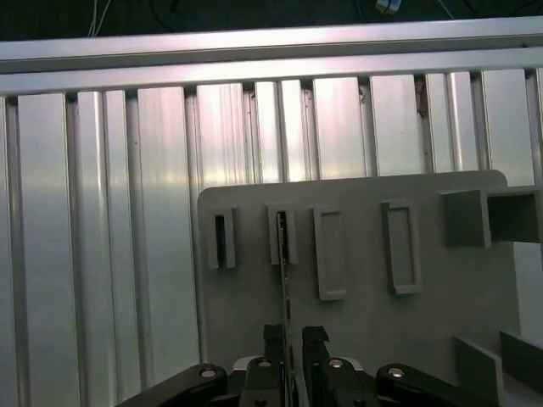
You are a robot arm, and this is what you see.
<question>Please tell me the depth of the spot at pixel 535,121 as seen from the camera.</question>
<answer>236 mm</answer>
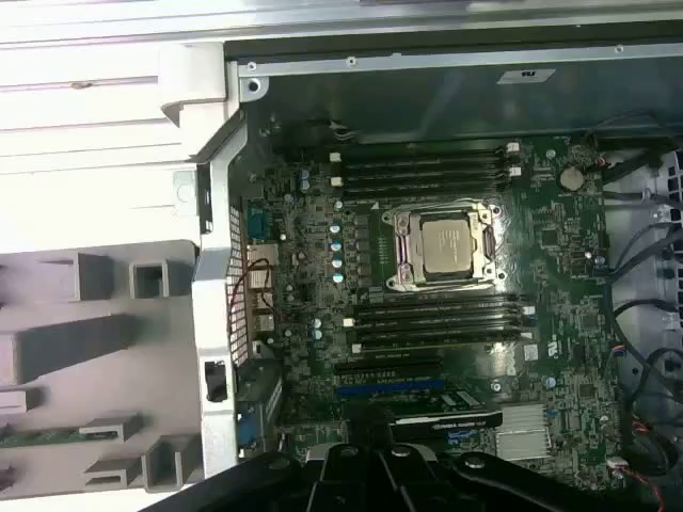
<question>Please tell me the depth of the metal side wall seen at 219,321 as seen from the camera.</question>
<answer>204 mm</answer>
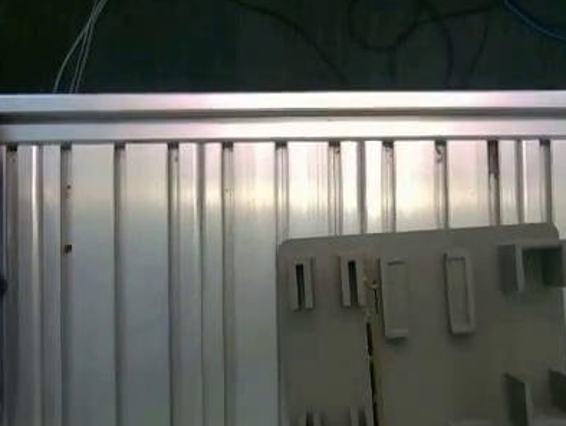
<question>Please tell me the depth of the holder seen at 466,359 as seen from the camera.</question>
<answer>394 mm</answer>
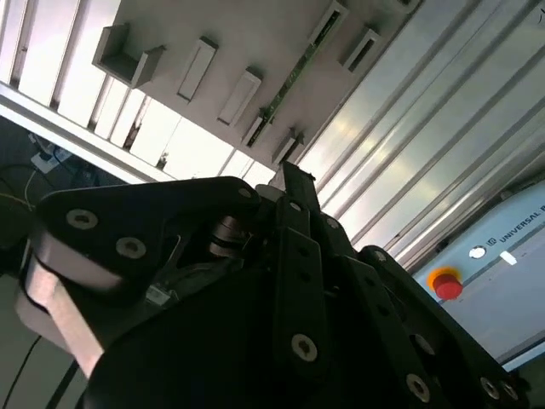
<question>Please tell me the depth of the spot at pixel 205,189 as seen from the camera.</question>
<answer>108 mm</answer>
